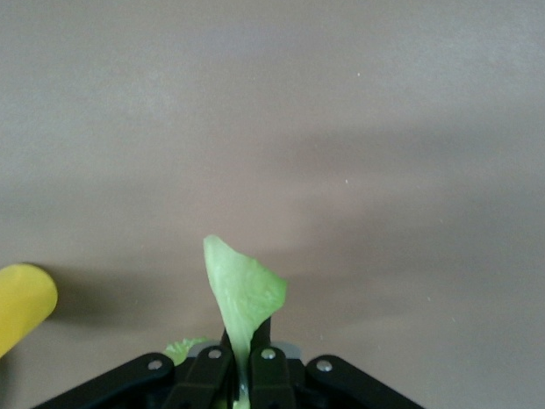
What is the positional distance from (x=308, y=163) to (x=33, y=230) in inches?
8.10

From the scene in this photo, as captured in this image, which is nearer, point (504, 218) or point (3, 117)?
point (3, 117)

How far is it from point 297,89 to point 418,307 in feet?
0.634

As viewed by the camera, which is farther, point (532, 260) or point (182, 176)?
point (532, 260)

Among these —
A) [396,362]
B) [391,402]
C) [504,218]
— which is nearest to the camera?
[391,402]

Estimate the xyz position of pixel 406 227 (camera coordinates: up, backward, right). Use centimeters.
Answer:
(-1.7, -25.4, 10.1)

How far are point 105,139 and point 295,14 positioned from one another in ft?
0.496

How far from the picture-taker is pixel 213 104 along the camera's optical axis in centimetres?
22.9

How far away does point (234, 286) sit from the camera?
0.442 ft

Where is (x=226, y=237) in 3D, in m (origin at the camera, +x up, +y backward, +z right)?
(-0.024, -0.251, -0.034)

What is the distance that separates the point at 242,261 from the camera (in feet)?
0.466

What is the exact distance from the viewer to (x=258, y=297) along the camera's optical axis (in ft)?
0.449

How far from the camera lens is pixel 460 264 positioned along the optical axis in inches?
10.31

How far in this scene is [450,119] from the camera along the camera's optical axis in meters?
0.235

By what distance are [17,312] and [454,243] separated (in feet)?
1.013

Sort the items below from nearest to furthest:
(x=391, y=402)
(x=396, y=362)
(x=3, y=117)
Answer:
(x=391, y=402) → (x=3, y=117) → (x=396, y=362)

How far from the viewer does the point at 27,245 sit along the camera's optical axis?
0.250 m

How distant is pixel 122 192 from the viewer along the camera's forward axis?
0.793ft

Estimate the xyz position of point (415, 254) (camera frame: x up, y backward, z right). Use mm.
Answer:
(-39, -259, 110)

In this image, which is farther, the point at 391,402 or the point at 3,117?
the point at 3,117

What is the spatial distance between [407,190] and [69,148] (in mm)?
241

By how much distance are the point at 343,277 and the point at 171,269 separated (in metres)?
0.131

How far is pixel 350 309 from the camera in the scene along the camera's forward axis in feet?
0.881
